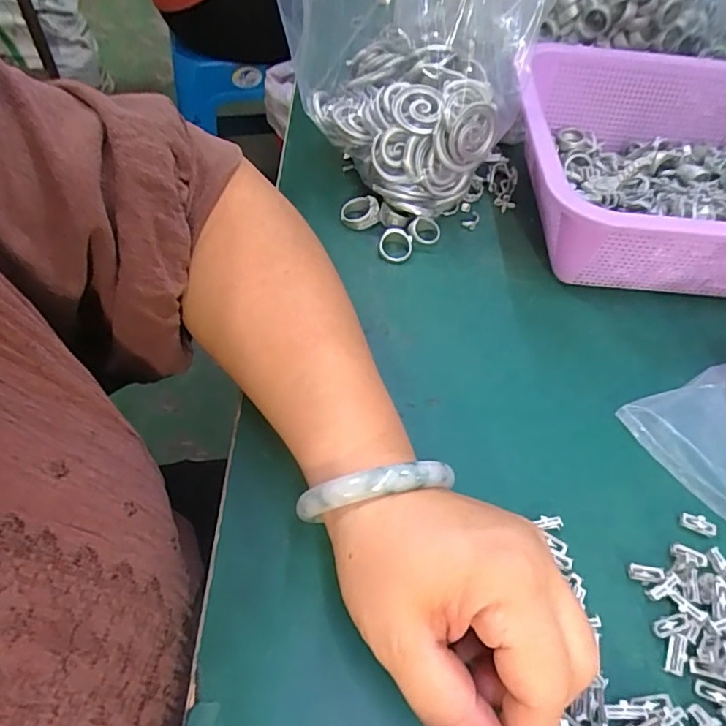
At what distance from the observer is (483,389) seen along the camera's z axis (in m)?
0.311

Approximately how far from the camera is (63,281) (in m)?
0.226

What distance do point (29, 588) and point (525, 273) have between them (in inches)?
13.06

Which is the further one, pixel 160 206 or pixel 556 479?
pixel 556 479

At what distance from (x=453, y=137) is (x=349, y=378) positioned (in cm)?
20.2

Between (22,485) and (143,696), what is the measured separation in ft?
0.313

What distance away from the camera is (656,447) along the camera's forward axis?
291 millimetres

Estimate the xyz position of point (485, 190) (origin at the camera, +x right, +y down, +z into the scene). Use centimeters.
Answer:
(9.9, -13.9, 41.7)

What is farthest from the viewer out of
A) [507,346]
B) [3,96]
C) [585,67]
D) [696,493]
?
[585,67]

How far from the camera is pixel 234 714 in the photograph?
0.687ft

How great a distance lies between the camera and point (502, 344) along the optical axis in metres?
0.331

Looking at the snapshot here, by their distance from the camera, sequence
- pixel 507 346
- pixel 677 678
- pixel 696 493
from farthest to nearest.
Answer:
1. pixel 507 346
2. pixel 696 493
3. pixel 677 678

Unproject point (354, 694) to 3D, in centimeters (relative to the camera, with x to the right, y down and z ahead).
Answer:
(-0.3, 13.6, 21.6)

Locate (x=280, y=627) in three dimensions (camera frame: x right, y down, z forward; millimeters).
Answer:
(-36, 115, 229)

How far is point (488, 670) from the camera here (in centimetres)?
19.4

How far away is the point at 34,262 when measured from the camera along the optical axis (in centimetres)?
21.1

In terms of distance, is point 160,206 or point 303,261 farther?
point 303,261

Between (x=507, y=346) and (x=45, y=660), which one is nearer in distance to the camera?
(x=45, y=660)

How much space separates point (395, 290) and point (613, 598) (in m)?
0.215

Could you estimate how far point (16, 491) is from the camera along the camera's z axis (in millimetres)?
179

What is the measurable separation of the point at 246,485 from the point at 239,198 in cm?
14.7

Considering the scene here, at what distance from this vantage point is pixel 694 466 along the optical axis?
283 mm

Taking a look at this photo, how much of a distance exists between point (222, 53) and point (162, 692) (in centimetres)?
105.3
